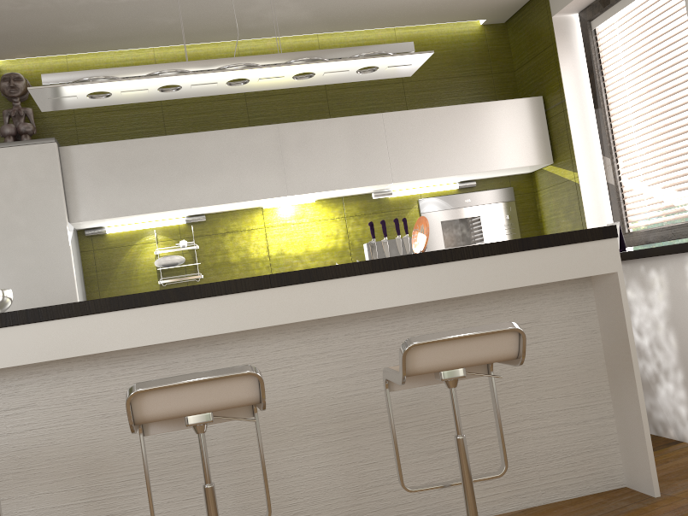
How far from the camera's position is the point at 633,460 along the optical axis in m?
3.27

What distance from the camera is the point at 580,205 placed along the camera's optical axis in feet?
15.1

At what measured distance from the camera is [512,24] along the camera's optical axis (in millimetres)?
5122

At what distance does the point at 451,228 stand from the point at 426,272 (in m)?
2.01

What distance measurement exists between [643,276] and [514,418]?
1356 mm

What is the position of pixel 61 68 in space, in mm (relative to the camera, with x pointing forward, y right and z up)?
(4521, -1706, 1142)

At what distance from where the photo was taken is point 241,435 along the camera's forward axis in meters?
3.00

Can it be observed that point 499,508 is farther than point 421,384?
Yes

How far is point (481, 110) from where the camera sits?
4737mm

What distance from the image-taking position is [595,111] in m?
4.61

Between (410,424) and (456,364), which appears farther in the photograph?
(410,424)

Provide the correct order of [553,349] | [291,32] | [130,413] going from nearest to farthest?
1. [130,413]
2. [553,349]
3. [291,32]

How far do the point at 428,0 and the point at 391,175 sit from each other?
1058mm

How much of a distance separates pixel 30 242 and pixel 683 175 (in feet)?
11.2

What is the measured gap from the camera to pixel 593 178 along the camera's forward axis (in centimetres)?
462

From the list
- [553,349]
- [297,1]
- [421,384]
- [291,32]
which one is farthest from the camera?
[291,32]

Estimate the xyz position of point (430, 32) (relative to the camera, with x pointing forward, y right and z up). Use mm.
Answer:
(5067, 570, 1491)

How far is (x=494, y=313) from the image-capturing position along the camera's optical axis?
328cm

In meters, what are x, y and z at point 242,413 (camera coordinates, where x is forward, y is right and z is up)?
(2.58, -0.35, -0.53)

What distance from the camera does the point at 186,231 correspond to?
15.1 feet

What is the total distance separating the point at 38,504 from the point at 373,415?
1.35 meters

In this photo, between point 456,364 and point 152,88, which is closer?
point 456,364

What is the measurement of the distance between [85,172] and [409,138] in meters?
1.90
